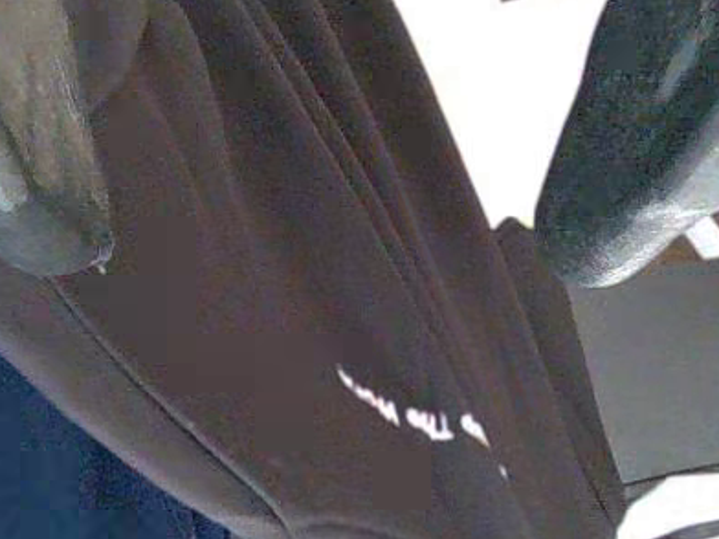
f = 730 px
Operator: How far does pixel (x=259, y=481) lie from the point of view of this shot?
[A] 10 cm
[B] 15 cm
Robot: [B] 15 cm
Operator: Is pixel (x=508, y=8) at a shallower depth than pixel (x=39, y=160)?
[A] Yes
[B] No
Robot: [B] No
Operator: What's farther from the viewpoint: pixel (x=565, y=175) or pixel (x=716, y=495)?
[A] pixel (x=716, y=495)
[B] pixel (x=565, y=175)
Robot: [A] pixel (x=716, y=495)
